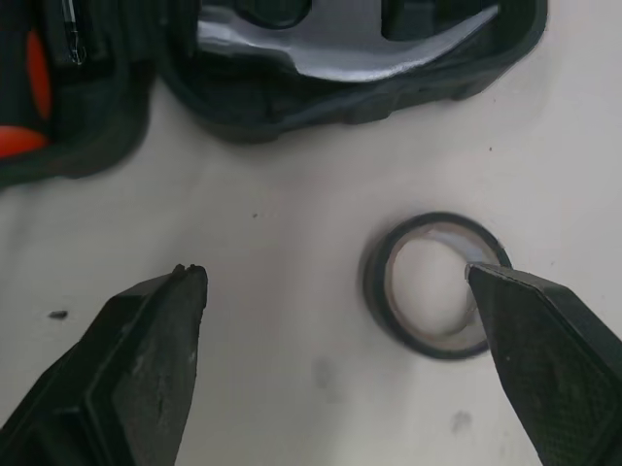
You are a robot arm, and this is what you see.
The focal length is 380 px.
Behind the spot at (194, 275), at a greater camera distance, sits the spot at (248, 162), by 5 centimeters.
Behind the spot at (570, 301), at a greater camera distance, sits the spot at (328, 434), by 6 centimeters.
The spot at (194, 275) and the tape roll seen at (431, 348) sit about 8 centimeters from each other.
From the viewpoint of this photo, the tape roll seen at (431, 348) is 13 centimeters away.
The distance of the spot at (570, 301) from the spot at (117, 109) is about 13 centimeters.
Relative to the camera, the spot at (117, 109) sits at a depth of 12 centimeters.
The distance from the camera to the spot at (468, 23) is 14 centimeters.
